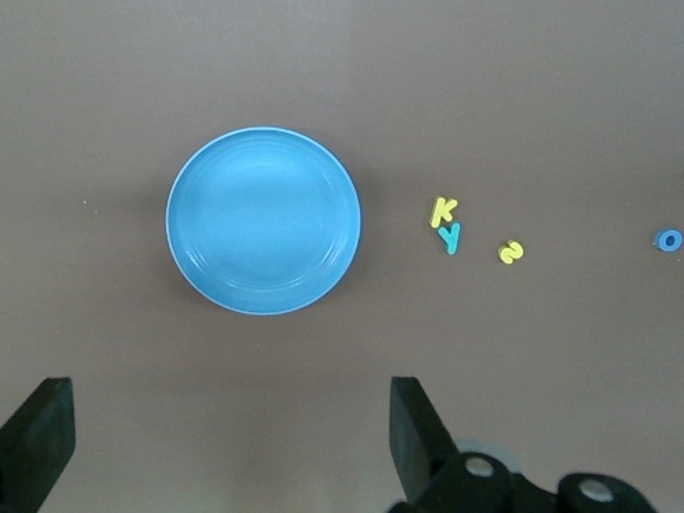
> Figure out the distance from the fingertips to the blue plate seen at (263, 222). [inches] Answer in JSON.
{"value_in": 15.9}
